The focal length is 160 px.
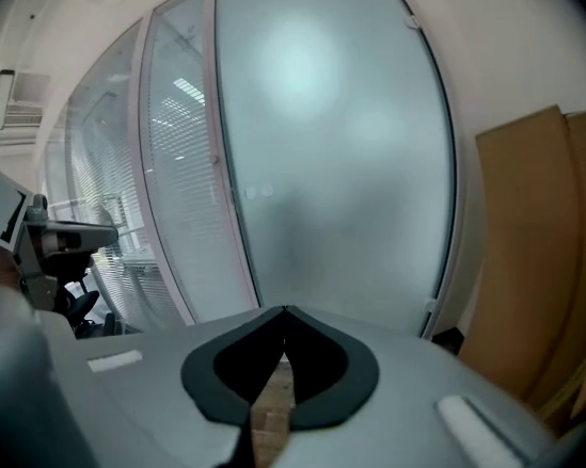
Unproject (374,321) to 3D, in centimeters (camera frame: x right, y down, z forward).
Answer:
(38.7, 41.9, 67.3)

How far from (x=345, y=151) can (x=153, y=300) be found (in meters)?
1.232

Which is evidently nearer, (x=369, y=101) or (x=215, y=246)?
(x=369, y=101)

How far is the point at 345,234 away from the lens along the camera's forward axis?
55.6 cm

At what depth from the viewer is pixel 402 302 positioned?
0.634m

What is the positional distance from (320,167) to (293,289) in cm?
47.7

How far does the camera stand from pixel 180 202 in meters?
0.537

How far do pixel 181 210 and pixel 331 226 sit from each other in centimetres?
57.3

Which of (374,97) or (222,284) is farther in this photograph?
(222,284)

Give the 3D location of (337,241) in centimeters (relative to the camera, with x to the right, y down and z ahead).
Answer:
(16.1, 2.7, 56.6)

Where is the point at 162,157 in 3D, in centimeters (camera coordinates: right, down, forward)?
(-50.9, -29.8, 48.2)

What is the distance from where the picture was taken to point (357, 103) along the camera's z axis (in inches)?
16.25

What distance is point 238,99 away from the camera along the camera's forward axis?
0.431 m

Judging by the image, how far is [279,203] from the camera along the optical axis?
538 millimetres

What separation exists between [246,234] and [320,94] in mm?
550

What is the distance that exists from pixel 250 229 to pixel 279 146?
30.8 centimetres

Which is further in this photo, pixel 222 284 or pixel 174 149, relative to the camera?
pixel 222 284

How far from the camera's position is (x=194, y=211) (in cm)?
54.7

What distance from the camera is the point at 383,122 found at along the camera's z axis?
1.390 feet

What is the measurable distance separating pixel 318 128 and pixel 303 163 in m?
0.125

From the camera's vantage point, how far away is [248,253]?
1.985 feet
